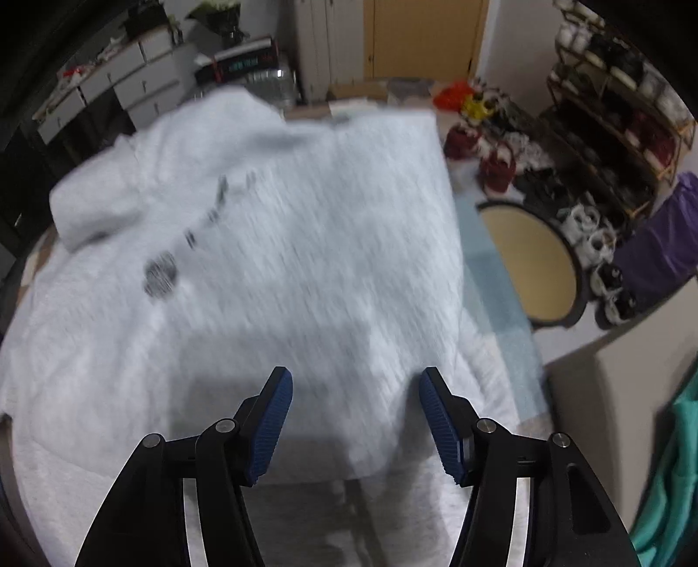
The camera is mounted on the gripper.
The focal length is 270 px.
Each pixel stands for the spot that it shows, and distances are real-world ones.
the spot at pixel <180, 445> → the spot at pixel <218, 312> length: 93 mm
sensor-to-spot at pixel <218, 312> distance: 144 mm
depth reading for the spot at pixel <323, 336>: 135 mm
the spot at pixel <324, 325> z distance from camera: 137 mm
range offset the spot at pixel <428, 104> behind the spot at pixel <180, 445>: 1114 mm
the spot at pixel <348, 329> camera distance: 134 mm
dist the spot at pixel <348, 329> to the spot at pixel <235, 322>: 65 mm
